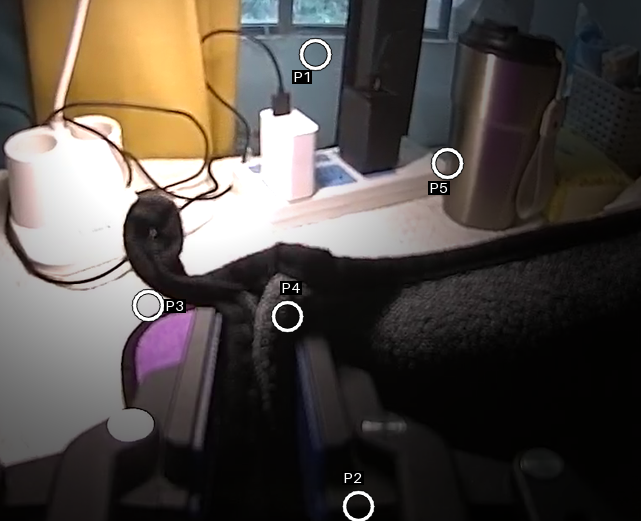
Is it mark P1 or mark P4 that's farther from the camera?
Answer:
mark P1
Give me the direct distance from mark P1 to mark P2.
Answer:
around 2.044 m
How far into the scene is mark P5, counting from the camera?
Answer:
around 0.426 m
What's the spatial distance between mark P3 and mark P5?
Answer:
around 0.268 m
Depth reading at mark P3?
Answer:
around 0.308 m
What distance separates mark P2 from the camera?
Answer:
around 0.071 m
